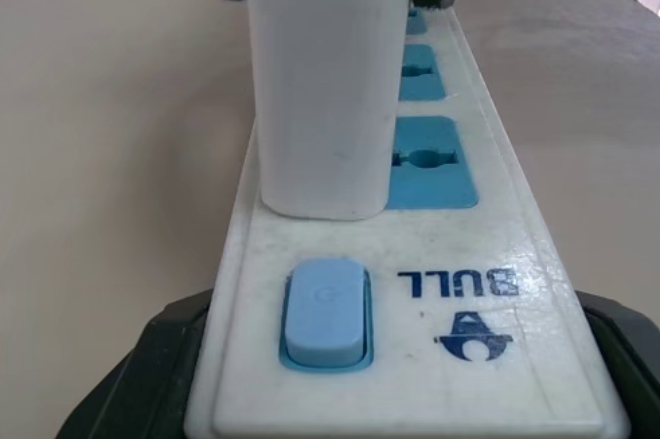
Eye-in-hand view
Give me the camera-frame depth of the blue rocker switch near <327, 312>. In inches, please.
2.9 in
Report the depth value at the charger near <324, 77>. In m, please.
0.074 m
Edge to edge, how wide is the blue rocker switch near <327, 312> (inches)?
0.5 in
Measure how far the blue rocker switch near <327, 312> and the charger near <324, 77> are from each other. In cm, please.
3.3 cm
